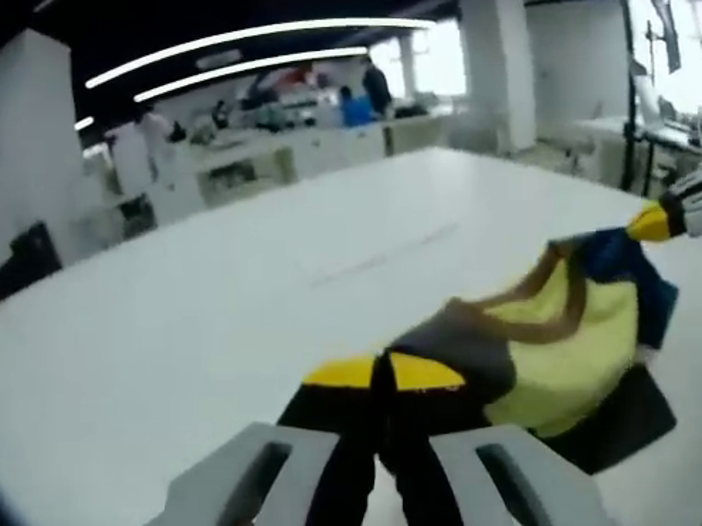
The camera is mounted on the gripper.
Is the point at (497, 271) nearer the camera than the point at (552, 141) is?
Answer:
Yes
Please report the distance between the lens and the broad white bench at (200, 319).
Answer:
It's about 0.42m away.
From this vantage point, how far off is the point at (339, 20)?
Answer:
Estimated at 3.86m.
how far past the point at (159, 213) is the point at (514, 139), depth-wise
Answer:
Something like 1.78m.
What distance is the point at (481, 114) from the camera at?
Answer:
Somewhere near 2.54m.
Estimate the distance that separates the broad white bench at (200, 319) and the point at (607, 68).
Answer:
About 5.07m apart.
